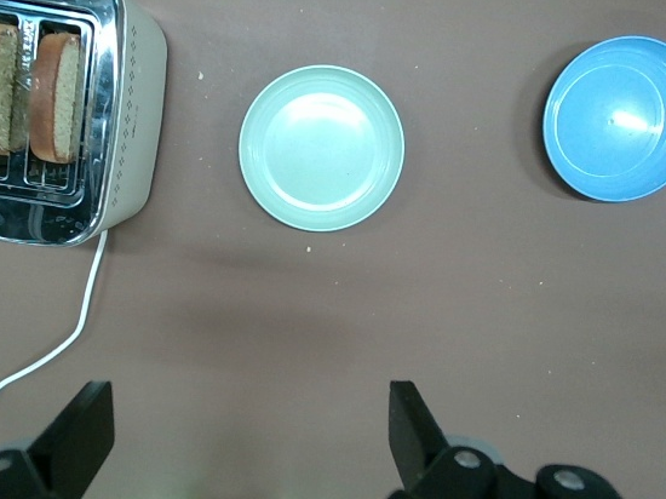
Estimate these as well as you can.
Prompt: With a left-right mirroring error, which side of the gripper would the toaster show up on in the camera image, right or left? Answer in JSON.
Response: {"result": "right"}

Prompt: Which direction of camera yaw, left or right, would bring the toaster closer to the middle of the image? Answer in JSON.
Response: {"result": "left"}

